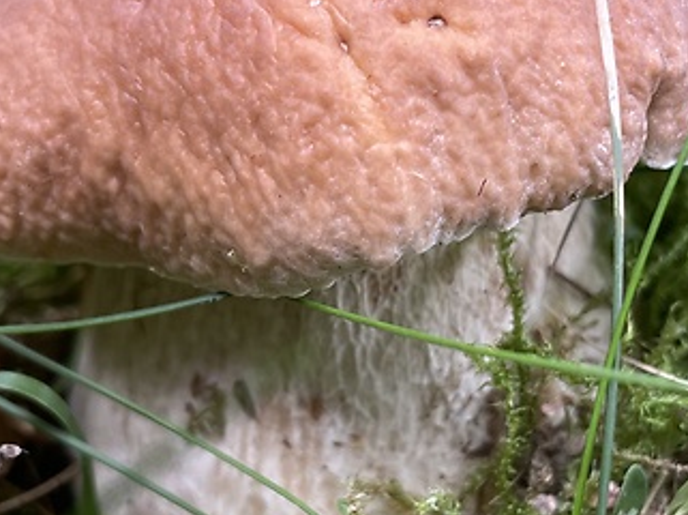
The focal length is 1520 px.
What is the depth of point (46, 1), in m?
0.198
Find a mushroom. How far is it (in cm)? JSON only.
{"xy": [322, 159], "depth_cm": 17.7}
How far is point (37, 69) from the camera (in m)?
0.194
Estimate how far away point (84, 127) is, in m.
0.190
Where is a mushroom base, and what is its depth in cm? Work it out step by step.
Position in the image: (318, 408)
Edge pixels: (99, 494), (605, 301)
Size in pixels = sqrt((605 - 99)^2 + (494 - 301)^2) = 542 px
Real size ≈ 7.8 cm
Distance = focal length * real size / size in pixels = 1520 * 7.8 / 542 = 21.9 cm
